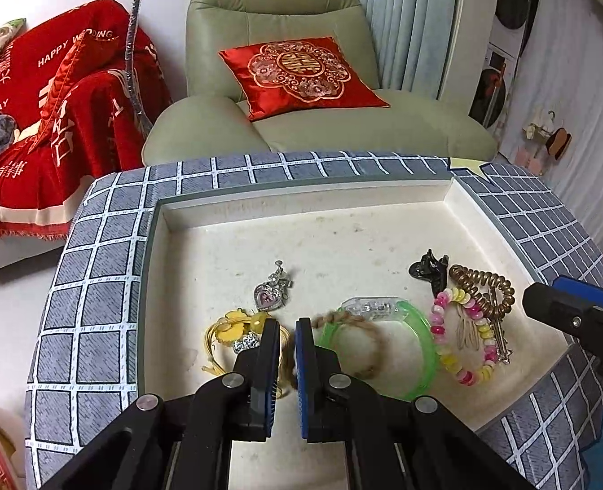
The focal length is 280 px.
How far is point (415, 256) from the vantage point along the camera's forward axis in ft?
0.72

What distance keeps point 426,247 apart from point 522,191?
0.30 meters

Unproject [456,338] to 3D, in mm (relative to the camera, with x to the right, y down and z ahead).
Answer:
(111, 65, 166)

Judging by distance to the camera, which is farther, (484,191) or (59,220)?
(59,220)

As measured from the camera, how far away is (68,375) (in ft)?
0.39

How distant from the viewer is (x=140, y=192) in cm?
25.1

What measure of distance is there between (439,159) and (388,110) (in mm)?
455

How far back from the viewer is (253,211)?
22.6 cm

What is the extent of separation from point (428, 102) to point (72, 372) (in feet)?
3.53

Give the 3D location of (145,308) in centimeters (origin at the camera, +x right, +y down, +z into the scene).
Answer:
(-8.9, 3.6, 13.7)

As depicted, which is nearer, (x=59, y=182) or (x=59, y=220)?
(x=59, y=182)

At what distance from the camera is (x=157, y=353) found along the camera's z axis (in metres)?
0.13

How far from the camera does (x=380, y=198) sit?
255 mm

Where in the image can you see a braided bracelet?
(358, 344)

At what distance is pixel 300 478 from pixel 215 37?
44.19 inches

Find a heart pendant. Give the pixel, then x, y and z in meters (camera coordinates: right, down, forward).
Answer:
(270, 294), at (-0.020, 0.032, 0.174)

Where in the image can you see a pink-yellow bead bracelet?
(462, 335)

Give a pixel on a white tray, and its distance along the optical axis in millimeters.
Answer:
[309, 205], 238 millimeters

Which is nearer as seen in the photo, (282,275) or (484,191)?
(282,275)

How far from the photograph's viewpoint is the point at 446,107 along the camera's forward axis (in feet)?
2.60

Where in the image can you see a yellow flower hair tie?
(233,330)

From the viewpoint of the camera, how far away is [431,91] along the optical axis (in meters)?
0.95

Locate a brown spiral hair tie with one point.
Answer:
[484,285]
